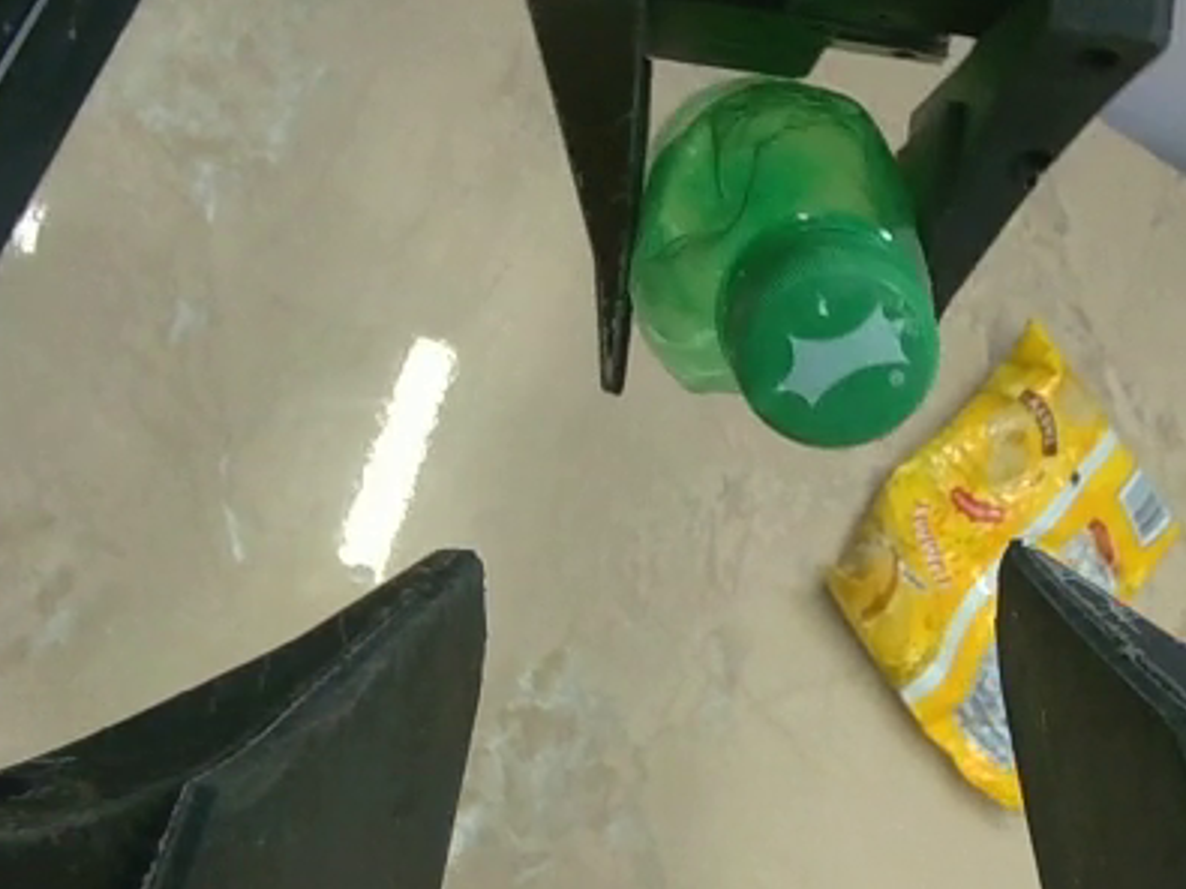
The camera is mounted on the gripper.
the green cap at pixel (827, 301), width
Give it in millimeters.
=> Just about 31 mm.
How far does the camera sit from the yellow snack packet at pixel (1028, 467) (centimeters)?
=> Somewhere near 66.3 cm.
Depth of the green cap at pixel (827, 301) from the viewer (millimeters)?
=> I'd say 164 mm.
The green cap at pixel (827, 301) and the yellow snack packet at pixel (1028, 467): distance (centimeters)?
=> Close to 52.1 cm.
